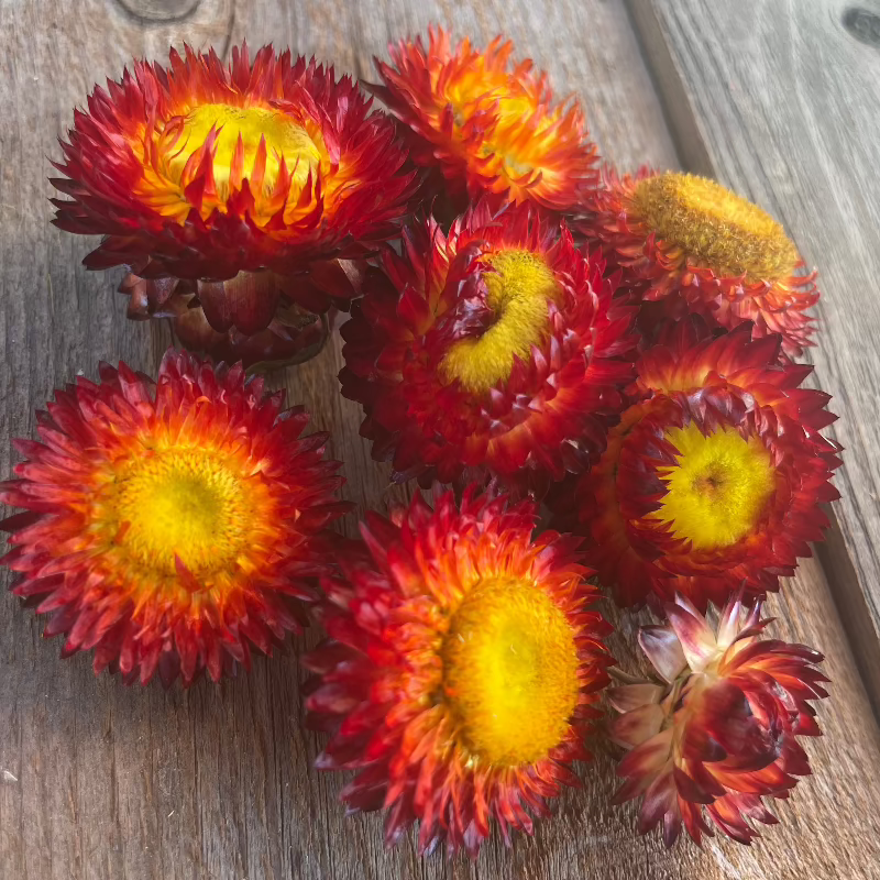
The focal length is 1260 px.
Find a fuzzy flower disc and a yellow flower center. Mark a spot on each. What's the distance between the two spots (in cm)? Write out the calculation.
Fuzzy flower disc: at (459, 668), depth ≈ 17.2 cm
Yellow flower center: at (510, 672), depth ≈ 17.5 cm
Offset in the image plane ≈ 0.7 cm
Depth offset = 17.5 - 17.2 = 0.3 cm
Distance = sqrt(offset in the image plane^2 + depth offset^2) = sqrt(0.7^2 + 0.3^2) = 0.8 cm
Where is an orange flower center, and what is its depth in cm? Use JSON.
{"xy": [229, 161], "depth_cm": 18.2}
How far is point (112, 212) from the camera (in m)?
0.177
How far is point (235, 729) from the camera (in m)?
0.196
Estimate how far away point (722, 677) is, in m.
0.183
